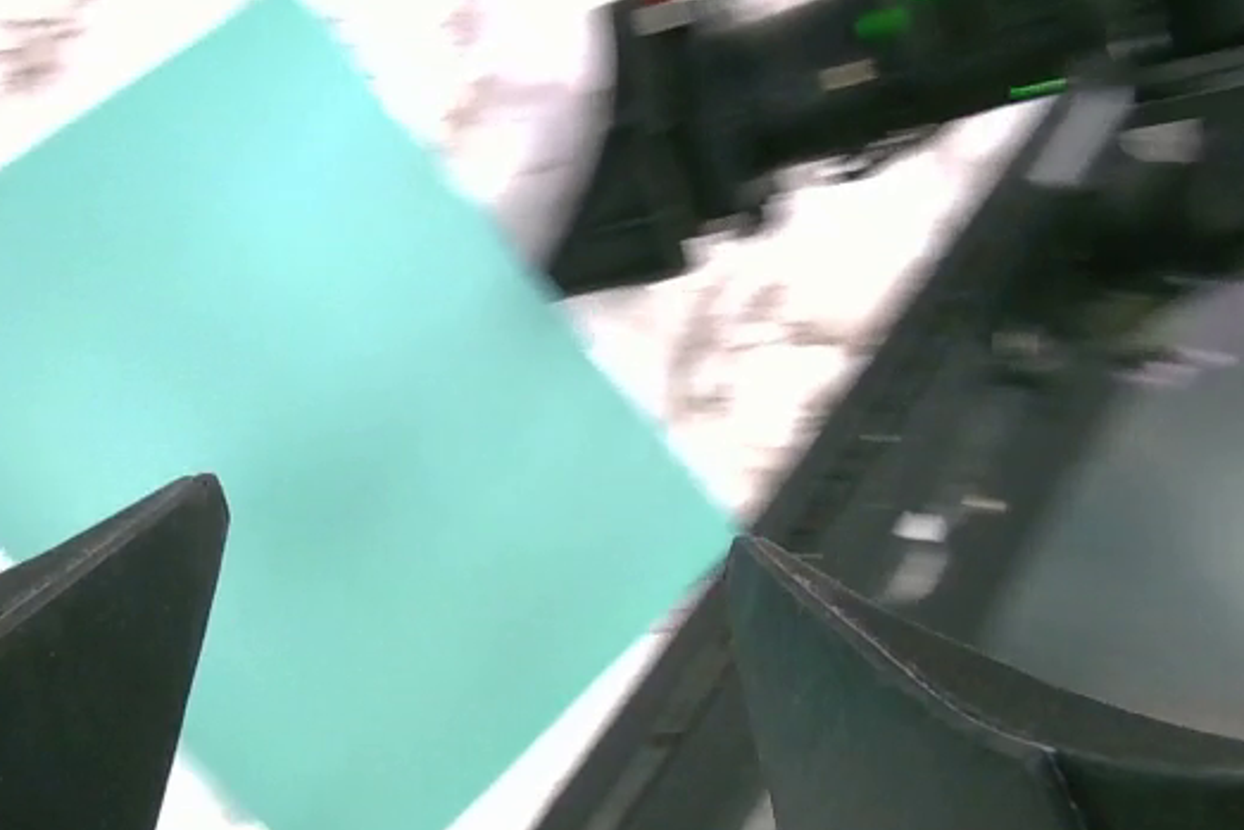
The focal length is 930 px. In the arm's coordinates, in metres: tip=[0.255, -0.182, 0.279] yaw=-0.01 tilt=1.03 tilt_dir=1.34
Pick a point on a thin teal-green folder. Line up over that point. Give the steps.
Thin teal-green folder: at (229, 279)
Spot straight below the gripper: (273, 553)
Error right in the picture ≈ -0.022 m
Error up in the picture ≈ 0.116 m
Picture right, in the arm's axes = (cos(yaw), sin(yaw)) = (cos(-0.01), sin(-0.01)) = (1.000, -0.010)
Picture up, in the arm's axes = (-sin(yaw), cos(yaw)) = (0.010, 1.000)
Move = error right × picture right + error up × picture up = -0.022 × (1.000, -0.010) + 0.116 × (0.010, 1.000) = (-0.021, 0.116) m
Goal = tip + move = (0.255, -0.182) + (-0.021, 0.116) = (0.234, -0.066) m
Distance to move = √((-0.021)² + 0.116²) = 0.118 m
Lined up already (within 0.02 m)? 0.118 ≥ 0.02, so no
